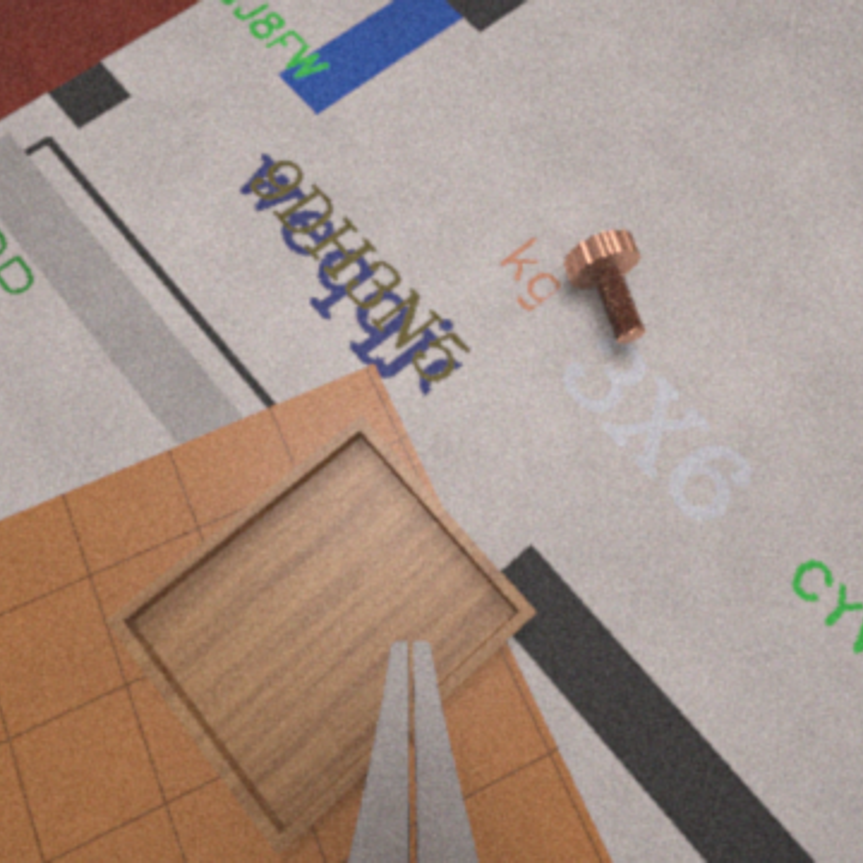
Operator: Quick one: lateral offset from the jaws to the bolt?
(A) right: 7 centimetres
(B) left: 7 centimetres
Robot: A
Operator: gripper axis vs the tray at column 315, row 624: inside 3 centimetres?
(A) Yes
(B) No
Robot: B
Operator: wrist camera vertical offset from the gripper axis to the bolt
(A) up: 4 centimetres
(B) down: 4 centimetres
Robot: A
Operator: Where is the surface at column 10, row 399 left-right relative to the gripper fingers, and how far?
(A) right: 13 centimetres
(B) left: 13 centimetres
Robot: B
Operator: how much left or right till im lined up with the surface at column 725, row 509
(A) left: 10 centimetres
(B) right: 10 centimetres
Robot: B
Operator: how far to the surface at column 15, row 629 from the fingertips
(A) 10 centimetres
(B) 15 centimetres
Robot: B
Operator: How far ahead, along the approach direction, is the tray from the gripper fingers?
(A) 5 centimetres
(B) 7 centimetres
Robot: B
